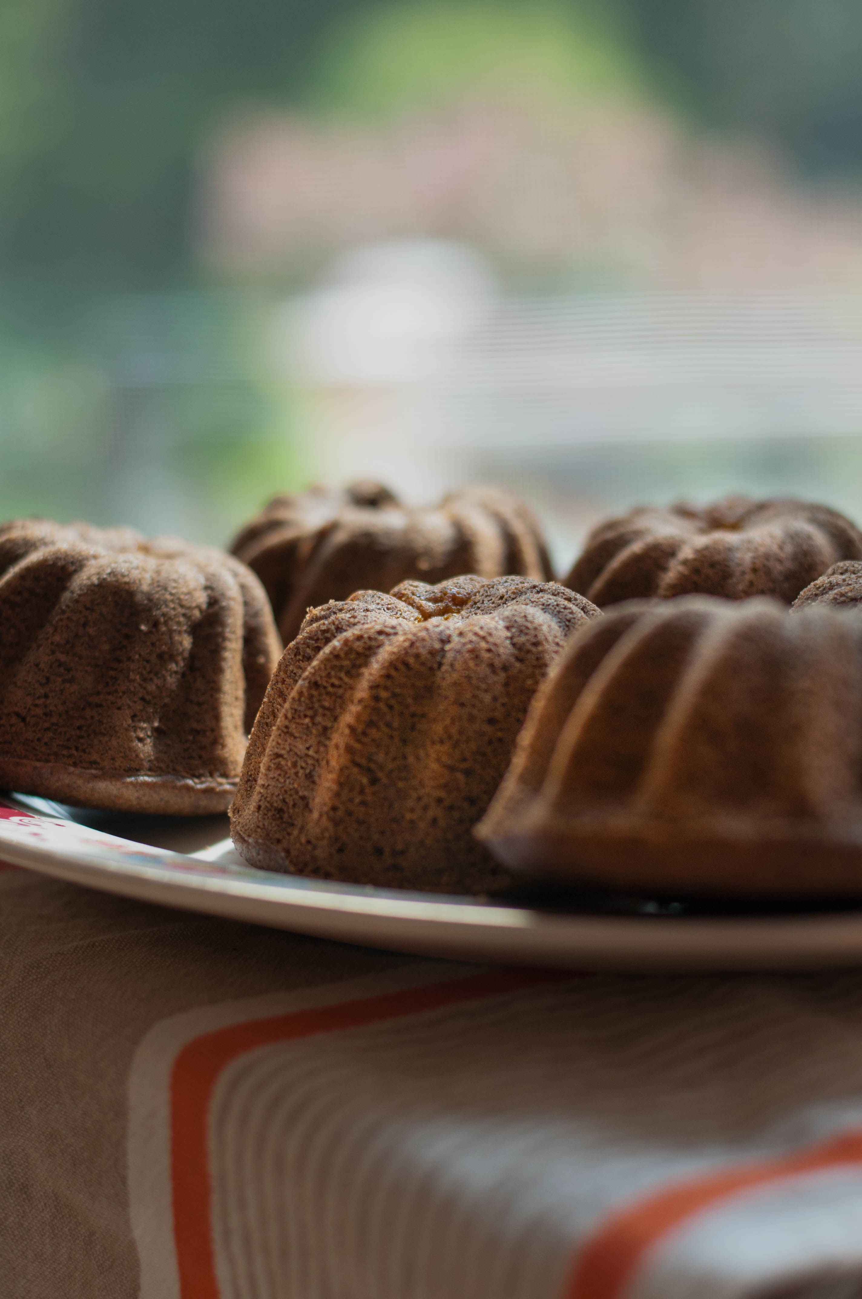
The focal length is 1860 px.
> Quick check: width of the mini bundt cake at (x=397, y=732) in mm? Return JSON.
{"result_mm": 80}
